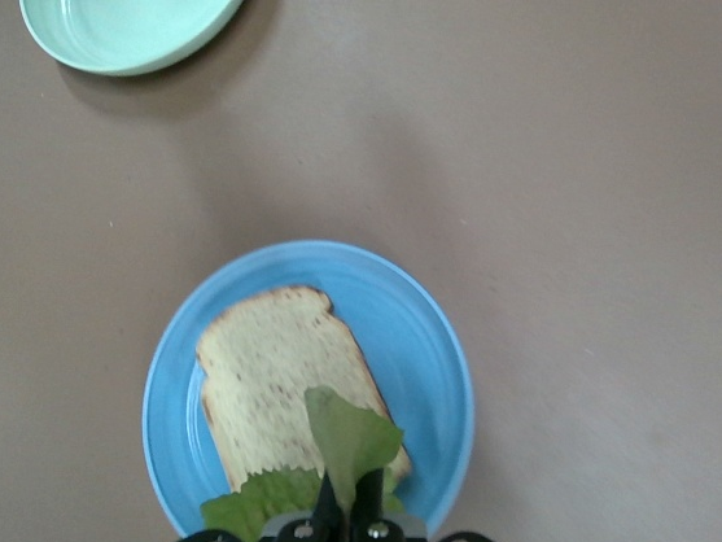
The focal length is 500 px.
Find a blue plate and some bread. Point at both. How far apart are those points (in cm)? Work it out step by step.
Blue plate: at (425, 337), depth ≈ 28.6 cm
Bread: at (276, 376), depth ≈ 28.4 cm
Difference in the image plane ≈ 8.7 cm
Depth difference = 28.6 − 28.4 = 0.2 cm
Straight-line distance = √(difference in the image plane² + depth difference²) = √(8.7² + 0.2²) = 8.7 cm
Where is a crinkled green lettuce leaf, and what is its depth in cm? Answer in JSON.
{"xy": [354, 435], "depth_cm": 15.7}
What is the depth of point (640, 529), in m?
0.265
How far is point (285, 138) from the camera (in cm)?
34.6
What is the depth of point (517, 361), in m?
0.292
